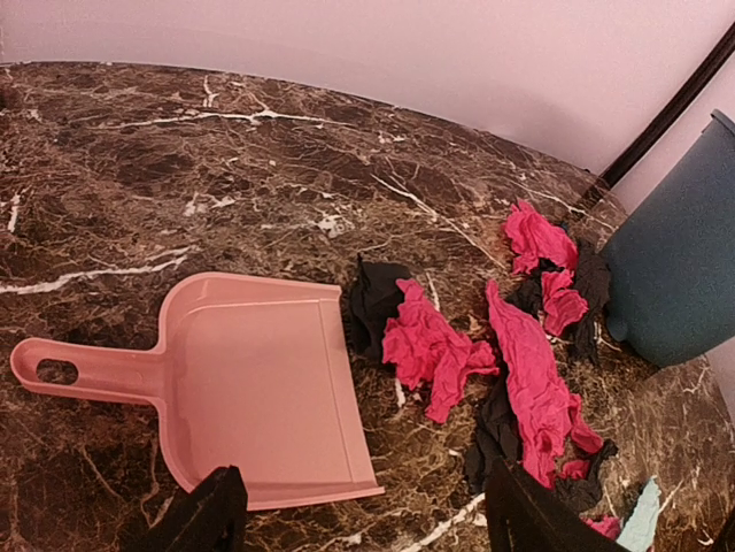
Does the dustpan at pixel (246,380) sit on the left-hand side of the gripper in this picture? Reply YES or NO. YES
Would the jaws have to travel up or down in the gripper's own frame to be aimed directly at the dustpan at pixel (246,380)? down
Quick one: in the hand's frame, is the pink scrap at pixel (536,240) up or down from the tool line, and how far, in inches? down by 1.7
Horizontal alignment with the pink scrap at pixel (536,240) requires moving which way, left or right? right
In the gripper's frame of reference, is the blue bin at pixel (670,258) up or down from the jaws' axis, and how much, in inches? down by 1.1
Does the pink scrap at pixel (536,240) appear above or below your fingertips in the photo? above
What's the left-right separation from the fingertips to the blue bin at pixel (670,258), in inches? right by 13.0
